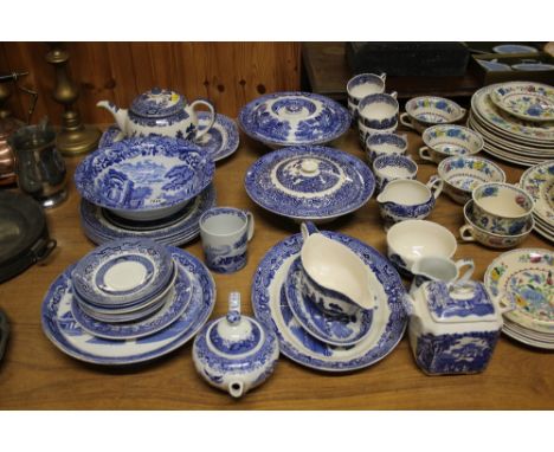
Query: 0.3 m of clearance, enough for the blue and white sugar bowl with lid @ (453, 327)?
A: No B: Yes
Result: B: Yes
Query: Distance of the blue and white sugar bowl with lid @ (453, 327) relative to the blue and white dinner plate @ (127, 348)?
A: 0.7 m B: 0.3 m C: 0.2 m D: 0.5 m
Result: D: 0.5 m
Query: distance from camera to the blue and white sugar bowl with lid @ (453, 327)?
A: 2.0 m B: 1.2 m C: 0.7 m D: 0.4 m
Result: B: 1.2 m
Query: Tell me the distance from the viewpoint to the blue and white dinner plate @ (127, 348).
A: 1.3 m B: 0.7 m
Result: A: 1.3 m
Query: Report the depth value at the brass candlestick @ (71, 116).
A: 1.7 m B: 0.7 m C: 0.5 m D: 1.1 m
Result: A: 1.7 m
